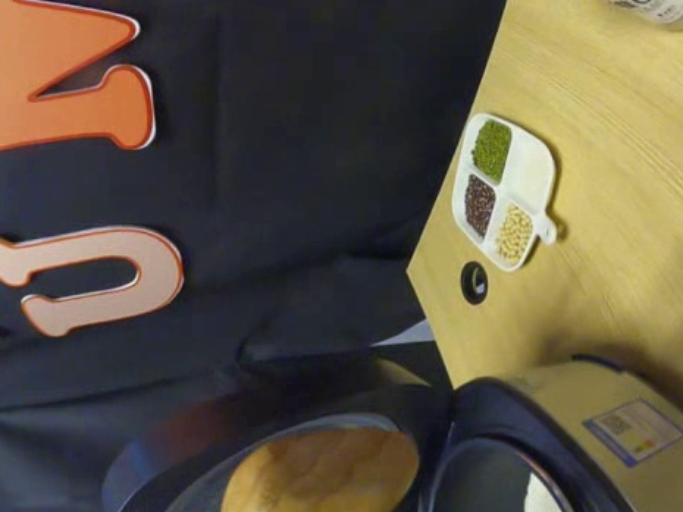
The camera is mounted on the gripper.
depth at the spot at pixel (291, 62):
19.1 inches
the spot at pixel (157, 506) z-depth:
8.1 inches
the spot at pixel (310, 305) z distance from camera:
38.3 inches
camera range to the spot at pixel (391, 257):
37.4 inches
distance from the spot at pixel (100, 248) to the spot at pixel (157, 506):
21.1 inches
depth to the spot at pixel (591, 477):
7.4 inches
